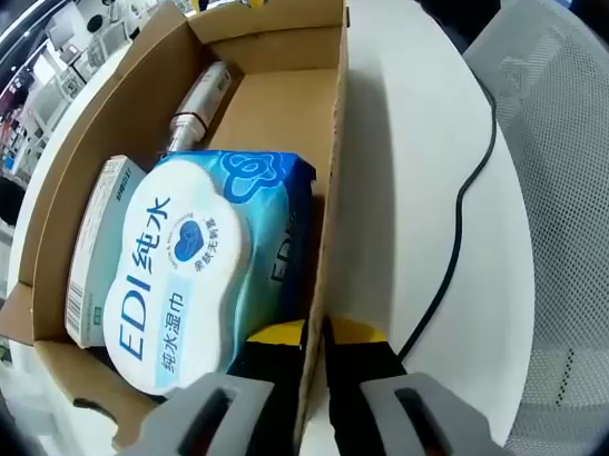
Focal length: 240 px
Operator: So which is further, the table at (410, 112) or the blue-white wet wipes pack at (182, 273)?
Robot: the table
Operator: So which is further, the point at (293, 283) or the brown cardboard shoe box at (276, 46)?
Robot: the brown cardboard shoe box at (276, 46)
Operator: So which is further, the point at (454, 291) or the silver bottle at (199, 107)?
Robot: the silver bottle at (199, 107)
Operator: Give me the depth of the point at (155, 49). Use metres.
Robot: approx. 0.119 metres
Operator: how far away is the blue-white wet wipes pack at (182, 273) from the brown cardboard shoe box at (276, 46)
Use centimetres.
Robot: approx. 20.6 centimetres
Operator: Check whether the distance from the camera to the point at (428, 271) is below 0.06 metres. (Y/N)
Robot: N
